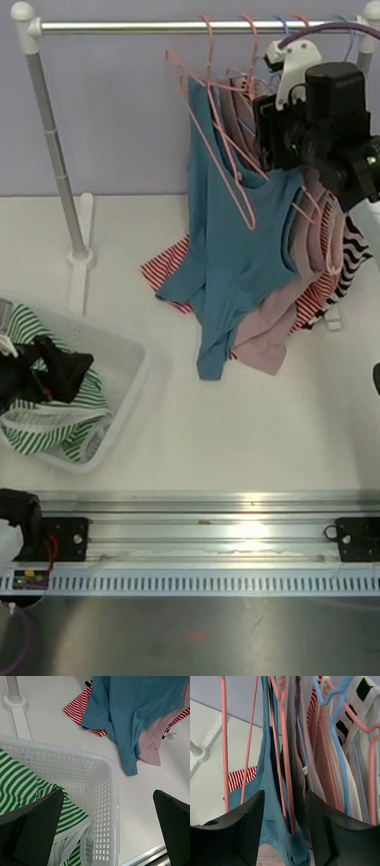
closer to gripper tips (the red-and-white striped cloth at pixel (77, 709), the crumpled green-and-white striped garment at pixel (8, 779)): The crumpled green-and-white striped garment.
